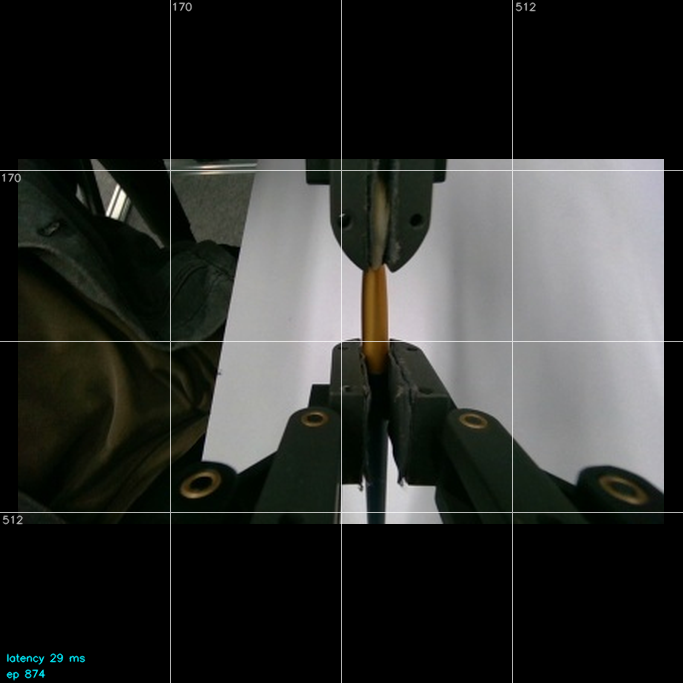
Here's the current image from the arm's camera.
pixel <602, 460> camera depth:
17 centimeters
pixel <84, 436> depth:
26 centimeters
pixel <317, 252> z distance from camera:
23 centimeters
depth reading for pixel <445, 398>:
7 centimeters
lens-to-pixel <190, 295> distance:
30 centimeters
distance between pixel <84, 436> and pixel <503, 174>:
38 centimeters
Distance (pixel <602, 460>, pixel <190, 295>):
32 centimeters
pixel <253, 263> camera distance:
24 centimeters
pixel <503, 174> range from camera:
24 centimeters
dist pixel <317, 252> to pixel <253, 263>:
5 centimeters
